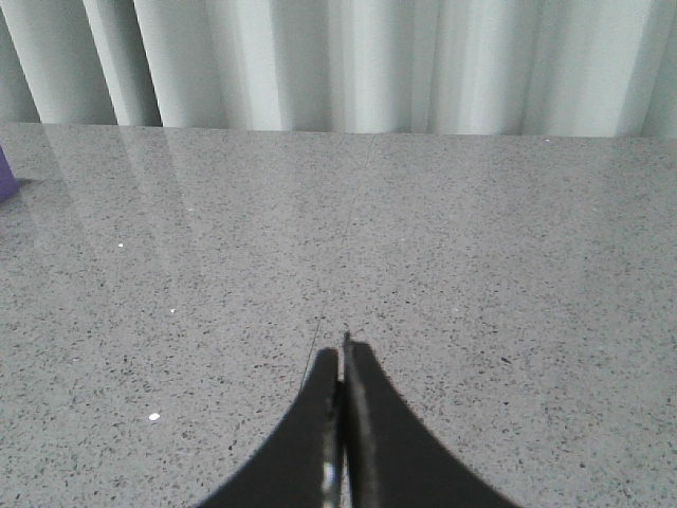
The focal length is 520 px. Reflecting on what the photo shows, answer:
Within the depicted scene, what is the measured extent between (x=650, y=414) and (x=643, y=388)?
18 millimetres

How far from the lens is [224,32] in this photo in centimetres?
61.9

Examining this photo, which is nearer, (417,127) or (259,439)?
(259,439)

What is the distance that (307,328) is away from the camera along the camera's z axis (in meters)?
0.36

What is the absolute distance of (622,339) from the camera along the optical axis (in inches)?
13.33

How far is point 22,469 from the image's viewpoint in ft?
0.91

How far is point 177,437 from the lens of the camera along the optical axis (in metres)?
0.29

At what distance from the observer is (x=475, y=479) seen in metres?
0.07

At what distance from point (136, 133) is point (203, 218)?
0.25m

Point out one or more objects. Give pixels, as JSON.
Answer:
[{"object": "purple block", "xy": [5, 175]}]

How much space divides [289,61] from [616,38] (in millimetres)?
353

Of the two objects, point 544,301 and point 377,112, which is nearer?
point 544,301

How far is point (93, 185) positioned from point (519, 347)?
17.57 inches

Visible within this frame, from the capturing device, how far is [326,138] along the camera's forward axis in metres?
0.63

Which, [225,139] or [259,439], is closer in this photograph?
[259,439]

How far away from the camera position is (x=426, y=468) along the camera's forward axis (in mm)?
69

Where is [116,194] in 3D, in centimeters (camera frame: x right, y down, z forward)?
(-22.2, -4.8, 53.3)

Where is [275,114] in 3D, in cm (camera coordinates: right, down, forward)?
(-7.3, -15.5, 63.8)
